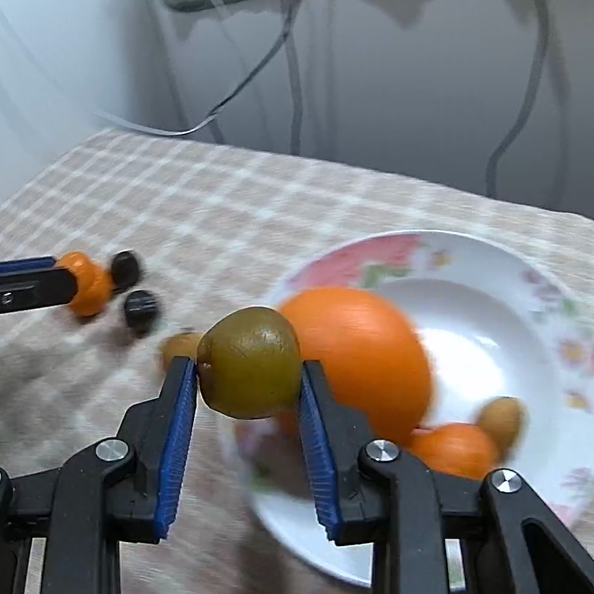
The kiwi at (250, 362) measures 0.03 metres across.
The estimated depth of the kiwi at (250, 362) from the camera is 0.11 metres.
